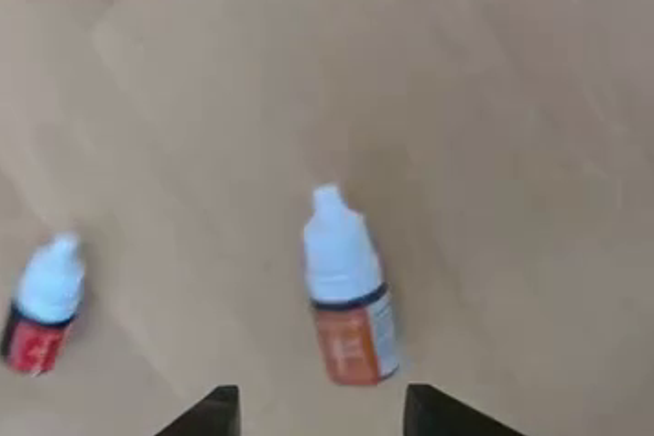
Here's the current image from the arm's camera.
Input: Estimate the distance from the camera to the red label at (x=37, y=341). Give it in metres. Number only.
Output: 0.18
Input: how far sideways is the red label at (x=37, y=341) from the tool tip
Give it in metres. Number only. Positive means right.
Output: -0.08
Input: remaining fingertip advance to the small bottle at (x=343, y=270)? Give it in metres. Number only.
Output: 0.03
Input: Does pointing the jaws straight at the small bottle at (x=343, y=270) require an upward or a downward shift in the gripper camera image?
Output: up
